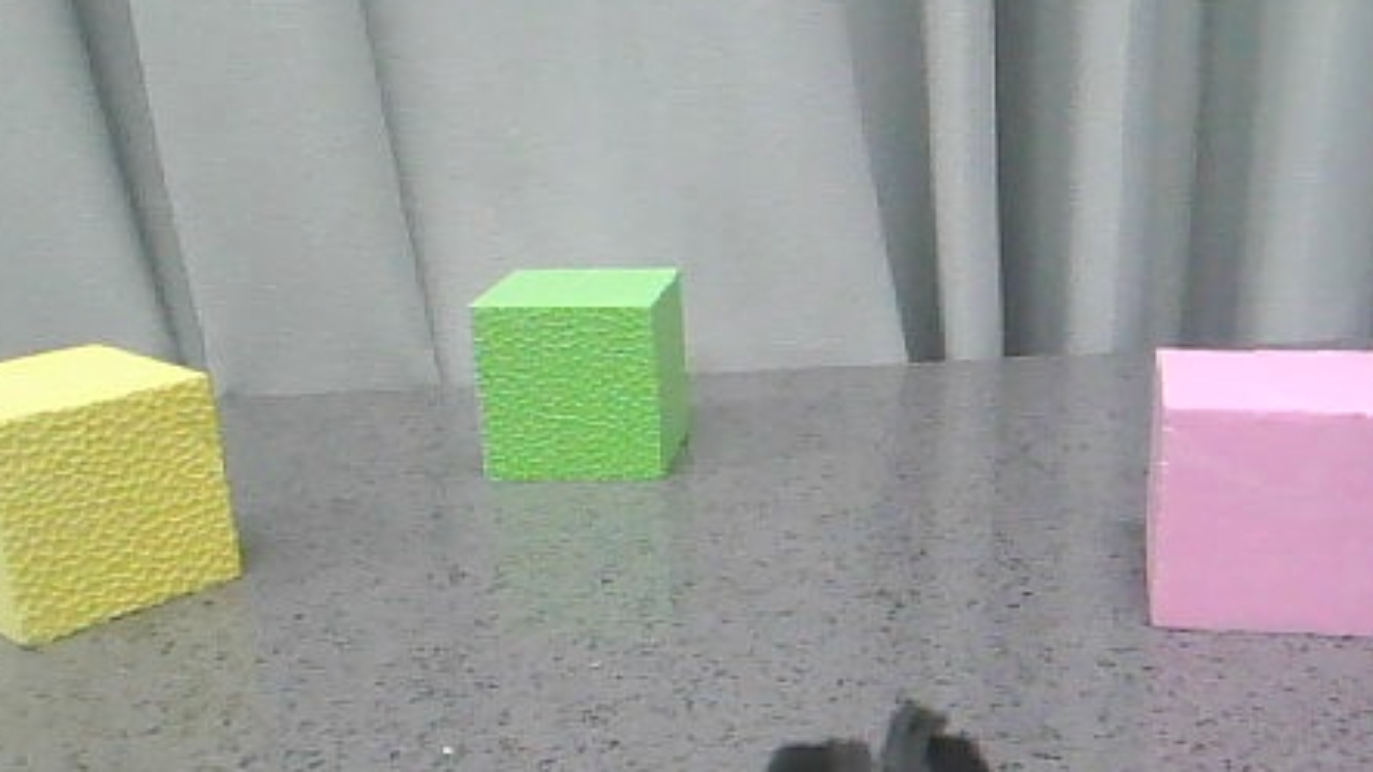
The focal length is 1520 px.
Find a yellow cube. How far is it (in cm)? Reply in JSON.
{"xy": [60, 475], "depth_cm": 39.1}
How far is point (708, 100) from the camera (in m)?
0.61
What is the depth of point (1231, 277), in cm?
70.1
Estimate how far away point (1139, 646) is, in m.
0.38
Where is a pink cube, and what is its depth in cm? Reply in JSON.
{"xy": [1287, 448], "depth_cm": 37.1}
